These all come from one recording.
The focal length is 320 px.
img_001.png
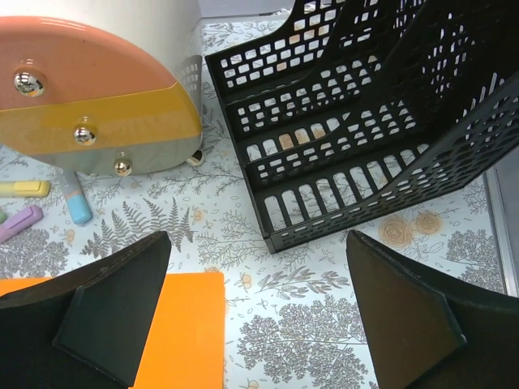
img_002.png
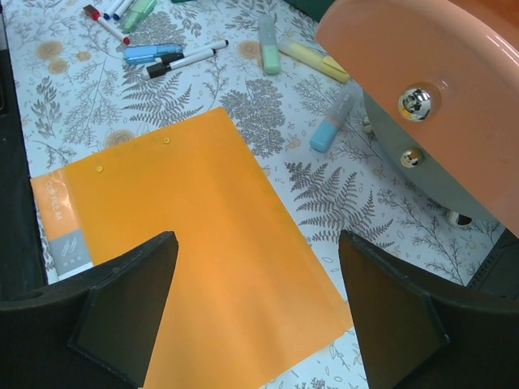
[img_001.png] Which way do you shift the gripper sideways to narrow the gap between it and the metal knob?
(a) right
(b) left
b
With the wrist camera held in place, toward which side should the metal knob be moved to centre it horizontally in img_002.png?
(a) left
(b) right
a
